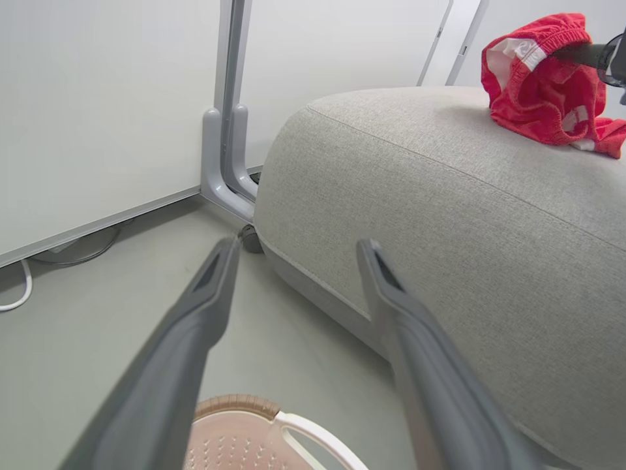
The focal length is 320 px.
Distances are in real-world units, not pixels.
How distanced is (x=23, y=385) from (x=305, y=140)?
0.467 meters

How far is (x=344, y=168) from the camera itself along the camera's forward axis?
380mm

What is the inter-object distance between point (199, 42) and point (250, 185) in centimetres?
31.1

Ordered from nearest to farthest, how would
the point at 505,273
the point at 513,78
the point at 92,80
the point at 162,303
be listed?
the point at 505,273
the point at 513,78
the point at 92,80
the point at 162,303

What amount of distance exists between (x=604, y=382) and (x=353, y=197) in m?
0.295

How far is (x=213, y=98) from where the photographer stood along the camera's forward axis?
0.588 meters

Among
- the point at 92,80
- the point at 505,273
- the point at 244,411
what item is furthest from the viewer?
the point at 92,80

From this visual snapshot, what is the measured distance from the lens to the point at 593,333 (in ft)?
0.902

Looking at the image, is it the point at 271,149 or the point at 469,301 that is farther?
the point at 271,149

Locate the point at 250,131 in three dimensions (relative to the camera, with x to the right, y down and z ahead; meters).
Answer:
(-0.144, -0.238, 0.723)

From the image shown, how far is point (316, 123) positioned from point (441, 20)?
1237 millimetres

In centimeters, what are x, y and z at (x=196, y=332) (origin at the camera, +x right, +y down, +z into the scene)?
(-2.7, 2.3, 7.4)

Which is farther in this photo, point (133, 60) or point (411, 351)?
point (133, 60)

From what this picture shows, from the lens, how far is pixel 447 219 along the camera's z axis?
327 millimetres

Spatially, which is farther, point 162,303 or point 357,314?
point 162,303

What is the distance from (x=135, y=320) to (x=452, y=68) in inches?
57.65

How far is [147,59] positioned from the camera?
45.1 cm

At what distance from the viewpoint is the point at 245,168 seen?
29.40 inches

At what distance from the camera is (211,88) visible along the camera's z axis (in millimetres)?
572

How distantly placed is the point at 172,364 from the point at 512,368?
0.368m

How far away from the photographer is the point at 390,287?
0.264 ft

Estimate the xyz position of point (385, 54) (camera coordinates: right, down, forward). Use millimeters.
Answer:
(240, -599, 1034)

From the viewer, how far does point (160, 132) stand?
530mm
